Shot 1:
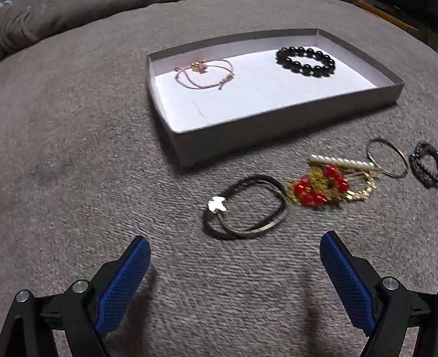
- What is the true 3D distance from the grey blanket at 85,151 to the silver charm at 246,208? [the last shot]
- Best guess: 0.171 metres.
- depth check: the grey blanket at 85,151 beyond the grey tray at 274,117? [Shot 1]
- Yes.
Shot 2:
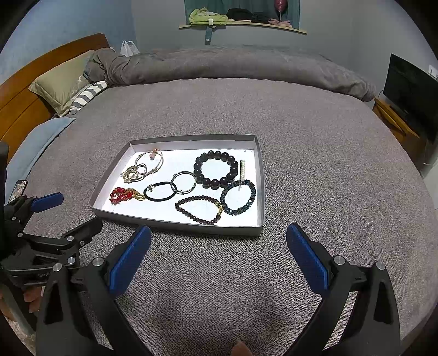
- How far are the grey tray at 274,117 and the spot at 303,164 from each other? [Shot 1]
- Roughly 0.046 metres.
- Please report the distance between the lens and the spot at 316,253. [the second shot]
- Approximately 0.068 metres.
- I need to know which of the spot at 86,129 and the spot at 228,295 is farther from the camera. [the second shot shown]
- The farther one is the spot at 86,129.
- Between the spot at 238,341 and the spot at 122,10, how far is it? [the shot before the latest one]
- The distance is about 0.859 metres.
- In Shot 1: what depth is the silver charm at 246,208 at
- 0.161 metres.
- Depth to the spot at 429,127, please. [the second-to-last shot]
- Depth: 0.205 metres.
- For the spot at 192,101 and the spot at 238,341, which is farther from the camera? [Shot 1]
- The spot at 192,101 is further away.
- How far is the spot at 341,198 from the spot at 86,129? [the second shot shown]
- My estimate is 0.829 metres.
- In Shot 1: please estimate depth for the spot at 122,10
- The depth is 0.575 metres.
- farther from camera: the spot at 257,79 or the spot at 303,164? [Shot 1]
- The spot at 257,79 is deeper.
